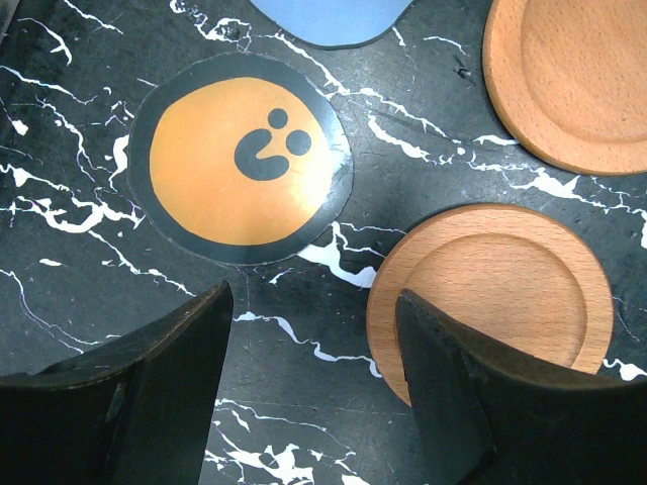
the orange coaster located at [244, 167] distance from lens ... 15.8 centimeters.
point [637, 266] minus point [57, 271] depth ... -3.2 centimeters.
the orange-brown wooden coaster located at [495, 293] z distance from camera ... 14.8 centimeters.
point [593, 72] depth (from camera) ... 13.2 centimeters.
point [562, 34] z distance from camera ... 13.1 centimeters.
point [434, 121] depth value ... 14.6 centimeters.
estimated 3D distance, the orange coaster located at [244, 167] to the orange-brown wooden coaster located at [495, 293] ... 10.8 centimeters.
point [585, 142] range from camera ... 13.4 centimeters.
